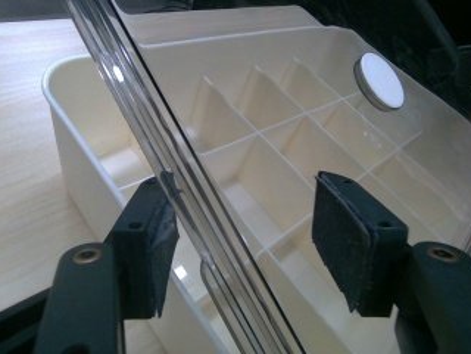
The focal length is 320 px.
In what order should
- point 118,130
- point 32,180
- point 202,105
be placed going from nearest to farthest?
point 32,180 < point 118,130 < point 202,105

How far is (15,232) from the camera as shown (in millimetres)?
167

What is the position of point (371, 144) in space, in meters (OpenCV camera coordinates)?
(0.117, -0.027, 0.283)

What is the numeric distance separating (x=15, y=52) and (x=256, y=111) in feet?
0.69

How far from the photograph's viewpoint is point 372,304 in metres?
0.08

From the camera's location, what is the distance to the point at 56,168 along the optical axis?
20.0 cm

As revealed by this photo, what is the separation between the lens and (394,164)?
0.28 meters

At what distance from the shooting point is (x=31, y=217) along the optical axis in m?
0.17

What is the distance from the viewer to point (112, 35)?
8.1 cm

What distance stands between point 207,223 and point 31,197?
0.510ft

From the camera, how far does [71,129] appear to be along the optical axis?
0.13m

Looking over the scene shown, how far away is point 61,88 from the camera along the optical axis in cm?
15.4

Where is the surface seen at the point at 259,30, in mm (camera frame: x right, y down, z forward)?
(33, -202, 440)

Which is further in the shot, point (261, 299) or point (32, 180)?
point (32, 180)

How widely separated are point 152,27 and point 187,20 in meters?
0.06

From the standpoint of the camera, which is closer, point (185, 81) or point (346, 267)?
point (346, 267)
